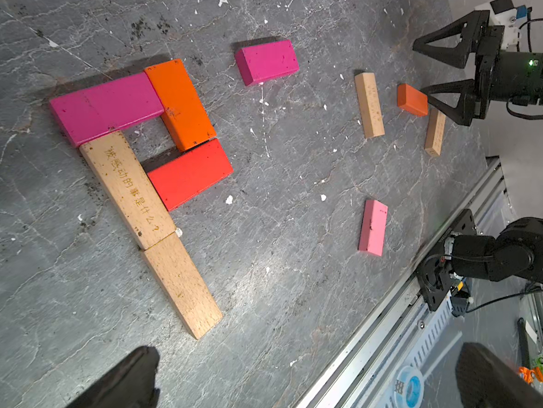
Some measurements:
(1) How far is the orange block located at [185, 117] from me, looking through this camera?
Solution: 0.236 meters
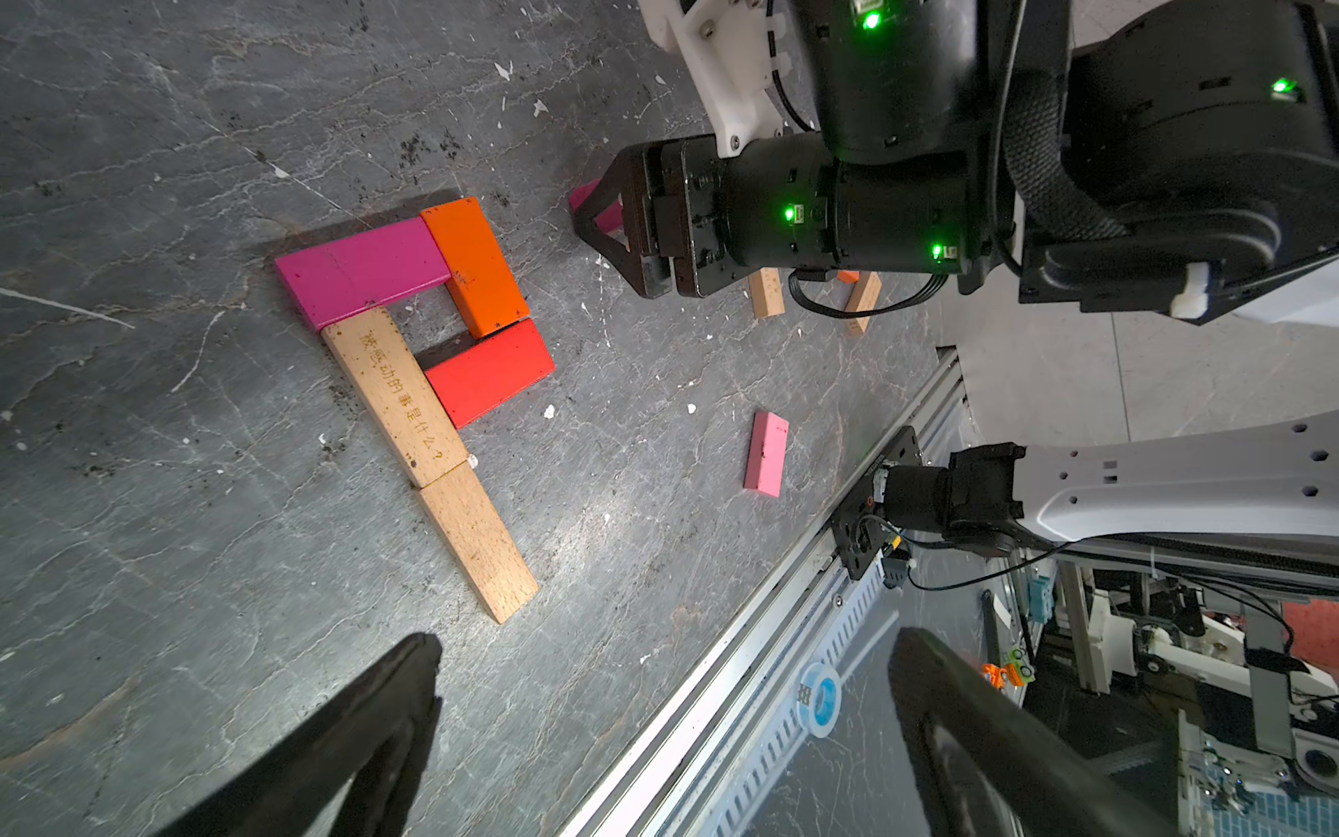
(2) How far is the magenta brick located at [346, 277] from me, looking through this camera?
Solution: 0.196 meters
